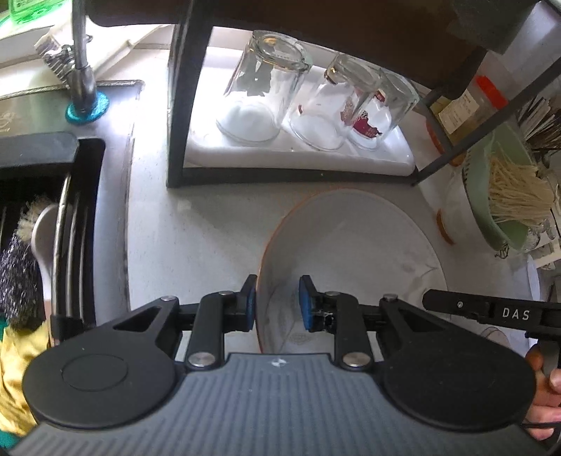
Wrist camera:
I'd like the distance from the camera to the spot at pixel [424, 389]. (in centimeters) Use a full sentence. Relative to the camera, the spot at pixel [424, 389] sits at a depth of 4.3 cm.
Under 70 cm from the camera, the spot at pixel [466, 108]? yes
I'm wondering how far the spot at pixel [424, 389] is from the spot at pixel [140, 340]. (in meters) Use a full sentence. The real-world distance between the spot at pixel [140, 340] and the spot at pixel [424, 389] is approximately 0.075 m.
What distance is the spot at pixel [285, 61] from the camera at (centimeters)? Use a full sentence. The distance from the camera to the spot at pixel [285, 61] is 16.9 cm.
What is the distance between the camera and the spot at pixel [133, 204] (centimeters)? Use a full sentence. The z-distance from the camera to the spot at pixel [133, 204] is 16.5 cm.
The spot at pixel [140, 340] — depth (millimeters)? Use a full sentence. The spot at pixel [140, 340] has a depth from the camera of 62 mm.
